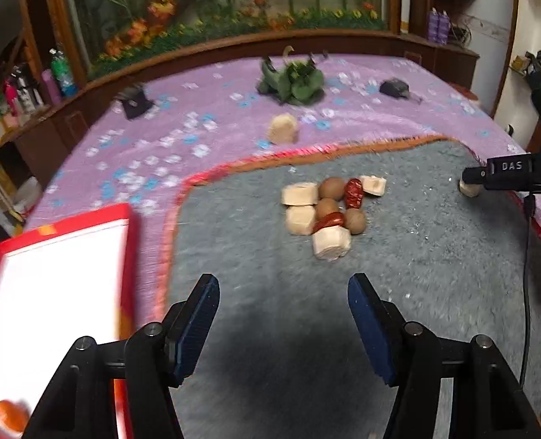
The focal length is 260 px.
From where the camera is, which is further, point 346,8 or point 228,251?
point 346,8

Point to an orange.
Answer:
[10, 413]

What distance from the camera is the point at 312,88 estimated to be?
0.370m

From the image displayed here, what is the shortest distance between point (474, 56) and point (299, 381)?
6.141 ft

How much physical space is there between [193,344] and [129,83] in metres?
1.434

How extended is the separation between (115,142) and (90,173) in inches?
3.54

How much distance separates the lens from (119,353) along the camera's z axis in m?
0.068

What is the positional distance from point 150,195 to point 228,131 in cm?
15.0

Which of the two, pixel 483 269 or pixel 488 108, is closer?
pixel 483 269

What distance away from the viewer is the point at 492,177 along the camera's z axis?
0.155 m

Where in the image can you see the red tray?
(58, 225)

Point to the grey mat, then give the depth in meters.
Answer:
(420, 271), 0.182 meters

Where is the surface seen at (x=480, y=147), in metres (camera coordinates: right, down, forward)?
(0.322, -0.108, 0.285)

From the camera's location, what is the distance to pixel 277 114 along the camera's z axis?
0.380m

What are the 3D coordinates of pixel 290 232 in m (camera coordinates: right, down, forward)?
(0.017, 0.011, 0.222)

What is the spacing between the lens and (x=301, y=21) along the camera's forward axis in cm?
104.6

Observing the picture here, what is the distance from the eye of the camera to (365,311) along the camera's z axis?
3.57 inches

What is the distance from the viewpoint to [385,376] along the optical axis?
0.062m

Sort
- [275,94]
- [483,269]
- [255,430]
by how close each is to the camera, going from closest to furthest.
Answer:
[255,430] < [483,269] < [275,94]

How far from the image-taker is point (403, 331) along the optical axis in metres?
0.071
